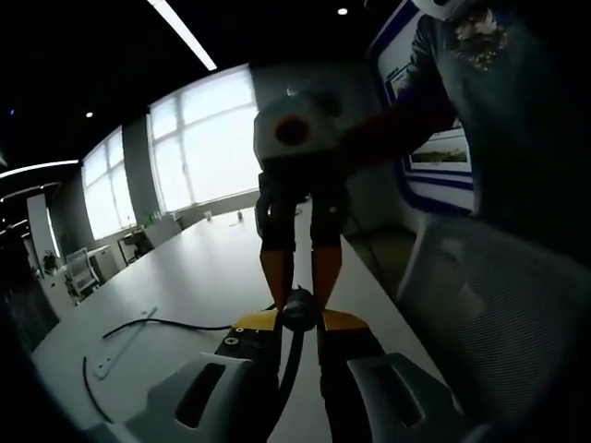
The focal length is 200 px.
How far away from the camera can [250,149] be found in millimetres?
2303

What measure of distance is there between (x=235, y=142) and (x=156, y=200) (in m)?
1.55

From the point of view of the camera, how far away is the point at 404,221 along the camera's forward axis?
230.3 centimetres

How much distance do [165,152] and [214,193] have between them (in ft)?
3.59

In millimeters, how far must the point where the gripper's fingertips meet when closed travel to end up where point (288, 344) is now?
200

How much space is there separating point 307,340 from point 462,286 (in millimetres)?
241

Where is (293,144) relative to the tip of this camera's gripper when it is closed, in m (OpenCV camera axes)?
(-0.009, -0.125, 0.040)

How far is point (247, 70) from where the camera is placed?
1990mm

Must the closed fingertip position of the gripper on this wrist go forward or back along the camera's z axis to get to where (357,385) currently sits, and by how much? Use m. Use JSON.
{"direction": "back", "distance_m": 0.072}

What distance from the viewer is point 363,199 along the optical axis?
8.004ft

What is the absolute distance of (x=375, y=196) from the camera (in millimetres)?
2414

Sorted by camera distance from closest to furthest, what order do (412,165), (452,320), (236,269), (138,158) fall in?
(452,320) < (236,269) < (412,165) < (138,158)

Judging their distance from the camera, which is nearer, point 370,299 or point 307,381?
point 307,381

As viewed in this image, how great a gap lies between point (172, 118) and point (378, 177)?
10.131ft

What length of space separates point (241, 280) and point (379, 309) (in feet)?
1.21

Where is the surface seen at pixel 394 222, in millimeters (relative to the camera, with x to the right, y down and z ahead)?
(1331, -14, 2502)

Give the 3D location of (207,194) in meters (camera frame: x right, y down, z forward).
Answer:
(-1.264, -0.408, 2.465)

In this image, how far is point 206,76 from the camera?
1949 millimetres

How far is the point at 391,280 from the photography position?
5.181ft

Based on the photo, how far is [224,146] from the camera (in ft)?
7.51

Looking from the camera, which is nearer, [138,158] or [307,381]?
[307,381]

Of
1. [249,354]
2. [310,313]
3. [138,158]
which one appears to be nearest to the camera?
[249,354]

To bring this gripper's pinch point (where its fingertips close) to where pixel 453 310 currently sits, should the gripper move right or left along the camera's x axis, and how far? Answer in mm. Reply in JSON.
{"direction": "right", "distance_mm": 208}

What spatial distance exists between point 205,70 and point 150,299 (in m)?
2.98

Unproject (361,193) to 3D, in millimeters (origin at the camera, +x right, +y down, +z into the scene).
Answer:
(804, -394, 2417)

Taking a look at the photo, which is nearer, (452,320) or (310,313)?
(310,313)

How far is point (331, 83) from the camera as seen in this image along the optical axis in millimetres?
1971
